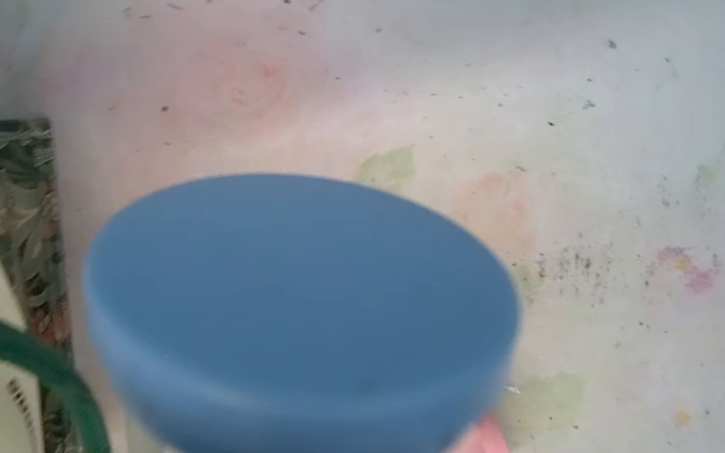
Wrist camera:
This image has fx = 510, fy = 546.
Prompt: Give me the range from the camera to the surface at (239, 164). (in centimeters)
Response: 29.5 cm

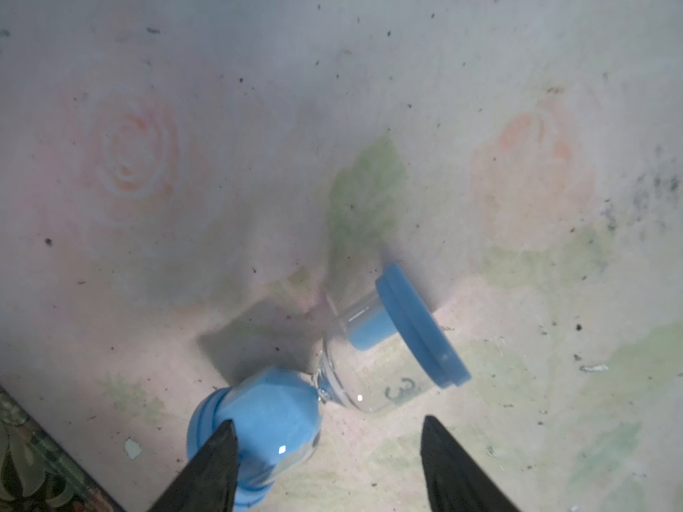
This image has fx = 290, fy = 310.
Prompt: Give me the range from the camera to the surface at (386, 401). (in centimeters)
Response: 13.8 cm

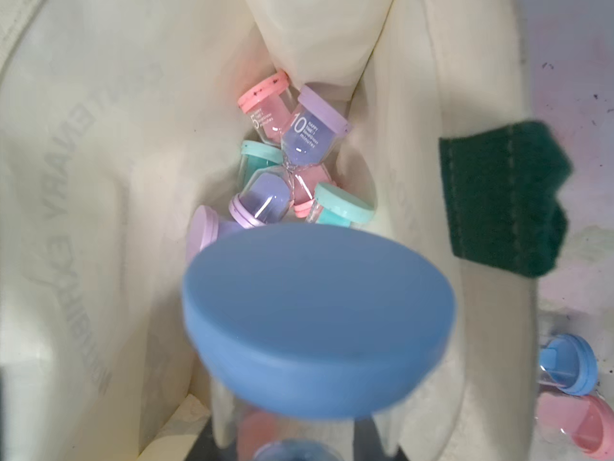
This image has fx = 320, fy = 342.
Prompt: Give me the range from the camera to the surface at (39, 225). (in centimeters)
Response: 14.0 cm

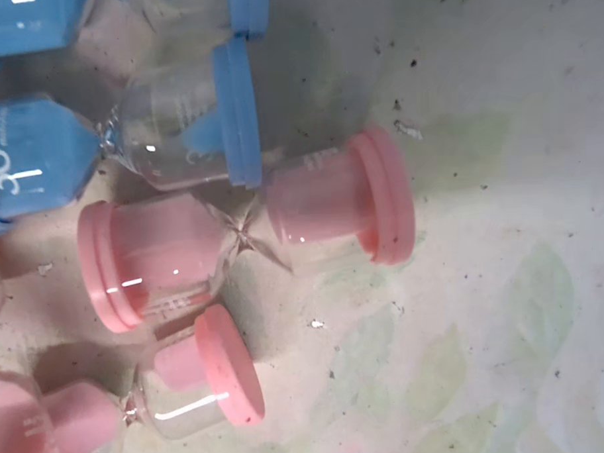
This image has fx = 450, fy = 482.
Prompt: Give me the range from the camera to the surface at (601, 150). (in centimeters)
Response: 19.6 cm

